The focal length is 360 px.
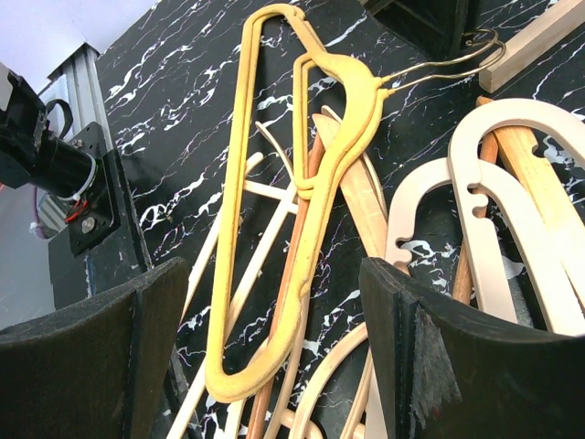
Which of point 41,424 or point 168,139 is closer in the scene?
point 41,424

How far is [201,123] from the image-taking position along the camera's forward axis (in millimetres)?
401

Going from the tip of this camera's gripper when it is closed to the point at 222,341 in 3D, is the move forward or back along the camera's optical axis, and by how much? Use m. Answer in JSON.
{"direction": "forward", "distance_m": 0.091}

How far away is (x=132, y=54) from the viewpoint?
1.757 feet

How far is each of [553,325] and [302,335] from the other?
0.484 feet

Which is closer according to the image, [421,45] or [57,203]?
[421,45]

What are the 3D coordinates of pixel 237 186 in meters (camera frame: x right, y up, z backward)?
(-0.046, 0.030, -0.297)

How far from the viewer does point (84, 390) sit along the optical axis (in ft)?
0.234

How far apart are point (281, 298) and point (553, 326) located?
0.495ft

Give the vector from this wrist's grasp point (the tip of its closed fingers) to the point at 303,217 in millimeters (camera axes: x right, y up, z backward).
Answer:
(15, 21, -110)

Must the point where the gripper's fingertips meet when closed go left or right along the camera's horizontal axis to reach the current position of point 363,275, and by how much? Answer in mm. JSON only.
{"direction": "right", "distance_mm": 36}

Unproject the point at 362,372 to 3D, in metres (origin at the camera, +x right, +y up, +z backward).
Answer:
(0.045, -0.097, -0.233)

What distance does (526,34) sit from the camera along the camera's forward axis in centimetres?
24.6

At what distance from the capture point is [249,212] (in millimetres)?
324

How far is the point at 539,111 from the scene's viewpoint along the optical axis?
0.211 metres

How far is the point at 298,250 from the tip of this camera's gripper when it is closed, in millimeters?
82

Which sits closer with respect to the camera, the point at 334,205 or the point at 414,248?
the point at 414,248

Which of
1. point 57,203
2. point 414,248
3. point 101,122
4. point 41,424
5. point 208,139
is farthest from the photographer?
point 101,122

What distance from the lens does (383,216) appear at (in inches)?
9.33

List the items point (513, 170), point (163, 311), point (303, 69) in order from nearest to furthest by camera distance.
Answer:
point (163, 311)
point (513, 170)
point (303, 69)

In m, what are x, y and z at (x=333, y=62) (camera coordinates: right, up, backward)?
(0.034, 0.135, -0.302)

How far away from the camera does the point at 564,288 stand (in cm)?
17.6

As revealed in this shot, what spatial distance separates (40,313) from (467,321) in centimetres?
46.7

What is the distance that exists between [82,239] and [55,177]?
2.92 inches

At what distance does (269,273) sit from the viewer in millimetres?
292

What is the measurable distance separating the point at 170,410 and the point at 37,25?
627 mm

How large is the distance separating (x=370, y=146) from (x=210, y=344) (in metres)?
0.194
